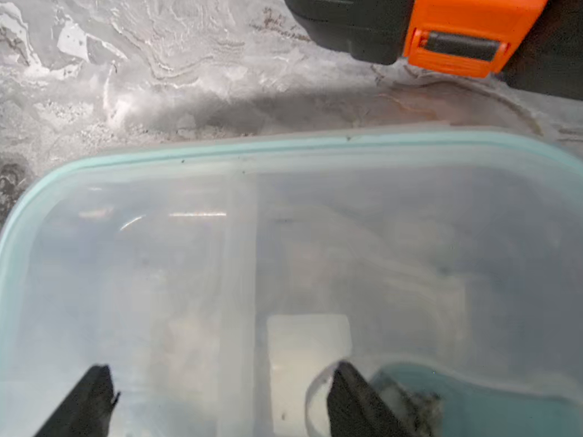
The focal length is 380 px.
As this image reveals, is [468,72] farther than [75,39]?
No

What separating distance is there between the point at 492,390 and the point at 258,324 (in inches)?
3.53

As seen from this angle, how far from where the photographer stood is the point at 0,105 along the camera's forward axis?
0.703 ft

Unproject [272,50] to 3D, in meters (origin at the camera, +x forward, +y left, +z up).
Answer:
(0.196, 0.011, 0.085)

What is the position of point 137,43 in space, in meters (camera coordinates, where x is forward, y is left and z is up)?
(0.208, 0.094, 0.100)

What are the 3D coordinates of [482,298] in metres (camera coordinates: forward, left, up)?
(0.166, -0.072, -0.028)

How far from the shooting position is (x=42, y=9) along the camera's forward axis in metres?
0.224

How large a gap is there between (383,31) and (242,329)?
0.431 feet

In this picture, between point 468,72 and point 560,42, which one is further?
point 468,72

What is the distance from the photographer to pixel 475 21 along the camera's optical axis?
136 millimetres

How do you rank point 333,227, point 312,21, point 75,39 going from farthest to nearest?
1. point 75,39
2. point 333,227
3. point 312,21

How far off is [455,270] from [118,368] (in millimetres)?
156

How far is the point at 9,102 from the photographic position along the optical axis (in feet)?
0.701

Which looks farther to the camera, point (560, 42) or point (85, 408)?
point (560, 42)

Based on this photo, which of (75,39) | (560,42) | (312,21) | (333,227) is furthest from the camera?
(75,39)

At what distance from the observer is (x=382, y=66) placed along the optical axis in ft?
0.616

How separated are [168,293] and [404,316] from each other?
10.5 cm

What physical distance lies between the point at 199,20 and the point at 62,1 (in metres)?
0.108

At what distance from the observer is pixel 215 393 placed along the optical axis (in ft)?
0.557

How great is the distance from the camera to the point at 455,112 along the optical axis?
0.181 m

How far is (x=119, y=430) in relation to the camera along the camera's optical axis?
0.171m

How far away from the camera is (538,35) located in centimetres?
13.8

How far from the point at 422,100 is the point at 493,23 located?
0.164 ft
